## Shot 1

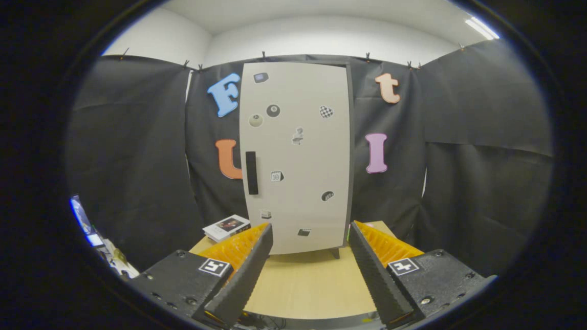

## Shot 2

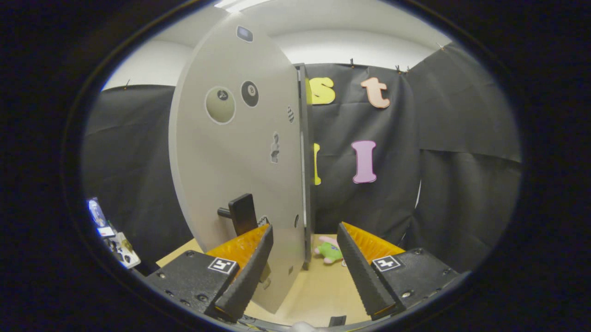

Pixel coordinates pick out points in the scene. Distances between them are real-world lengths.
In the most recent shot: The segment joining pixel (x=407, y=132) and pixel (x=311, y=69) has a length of 852 millimeters.
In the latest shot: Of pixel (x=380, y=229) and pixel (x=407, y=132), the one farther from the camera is pixel (x=380, y=229).
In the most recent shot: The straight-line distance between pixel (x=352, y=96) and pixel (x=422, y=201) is 945 millimeters.
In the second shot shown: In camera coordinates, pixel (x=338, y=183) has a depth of 925 millimeters.
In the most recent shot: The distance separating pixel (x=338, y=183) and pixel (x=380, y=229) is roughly 577 millimeters.
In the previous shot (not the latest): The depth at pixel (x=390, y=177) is 1024 millimeters.
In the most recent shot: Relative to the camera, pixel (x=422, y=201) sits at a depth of 726 millimeters.
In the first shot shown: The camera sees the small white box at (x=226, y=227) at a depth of 787 millimeters.
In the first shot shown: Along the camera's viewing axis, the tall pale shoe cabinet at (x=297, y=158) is 530 millimeters out.
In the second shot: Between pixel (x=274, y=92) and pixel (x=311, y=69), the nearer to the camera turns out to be pixel (x=274, y=92).
